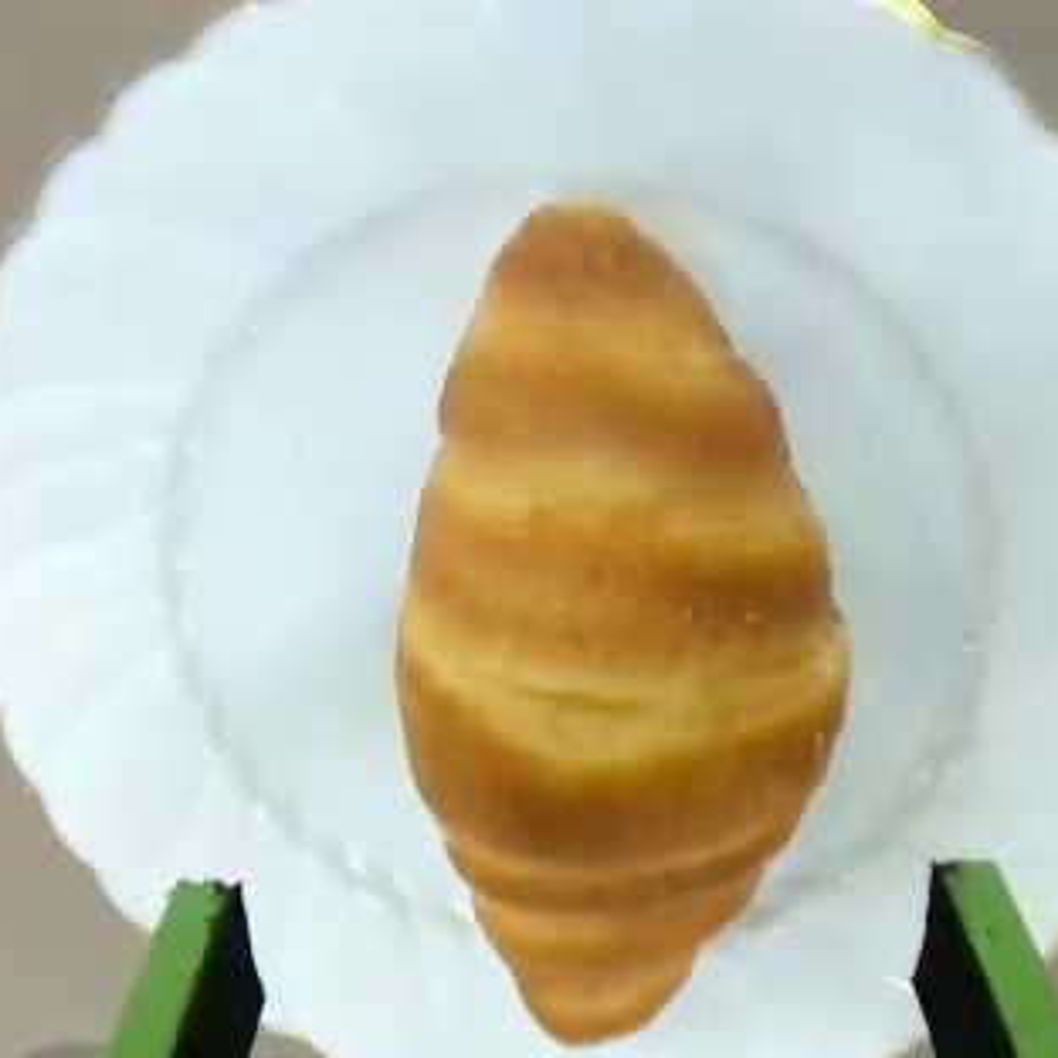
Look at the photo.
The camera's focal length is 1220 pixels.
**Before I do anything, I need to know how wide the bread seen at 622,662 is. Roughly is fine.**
Approx. 0.06 m

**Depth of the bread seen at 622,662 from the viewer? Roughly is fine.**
Approx. 0.16 m

